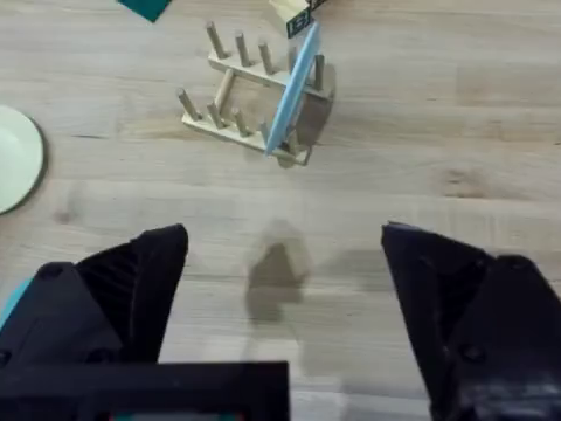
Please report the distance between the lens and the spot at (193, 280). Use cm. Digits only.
40.0
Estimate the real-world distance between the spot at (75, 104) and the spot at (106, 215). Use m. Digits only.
0.124
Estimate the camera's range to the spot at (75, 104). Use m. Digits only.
0.439
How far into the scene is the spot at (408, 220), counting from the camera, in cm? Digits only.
39.6
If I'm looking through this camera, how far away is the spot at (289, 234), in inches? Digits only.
15.8
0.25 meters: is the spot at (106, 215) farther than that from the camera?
Yes.
